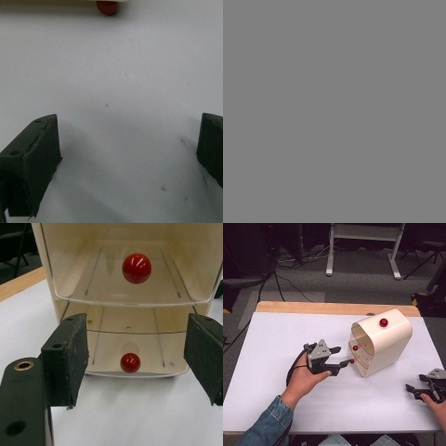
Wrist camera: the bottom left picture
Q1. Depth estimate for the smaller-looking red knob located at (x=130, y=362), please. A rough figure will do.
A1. 17 centimeters

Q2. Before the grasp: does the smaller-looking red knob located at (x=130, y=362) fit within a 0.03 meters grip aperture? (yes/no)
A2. yes

